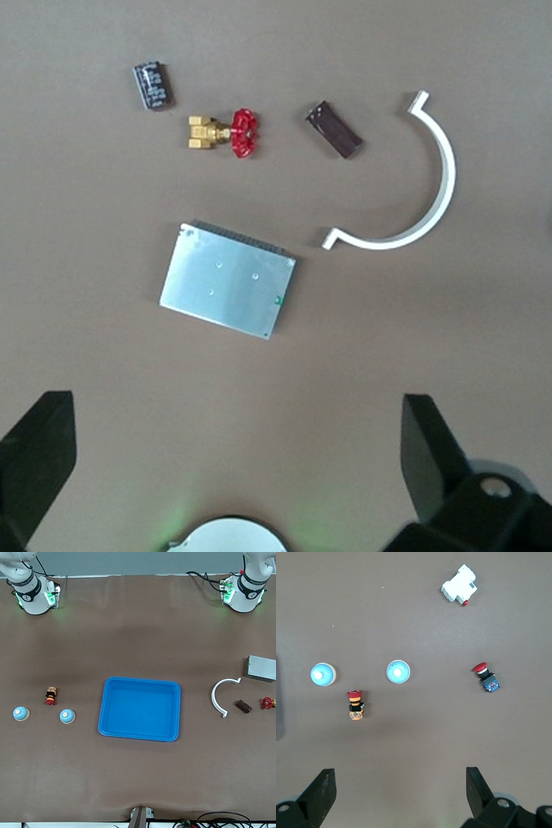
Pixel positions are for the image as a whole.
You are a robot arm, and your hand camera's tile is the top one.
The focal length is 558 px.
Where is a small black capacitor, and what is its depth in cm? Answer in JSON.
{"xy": [151, 83], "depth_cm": 58.9}
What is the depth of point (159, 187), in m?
0.634
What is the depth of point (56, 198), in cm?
64.3
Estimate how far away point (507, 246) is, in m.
0.626
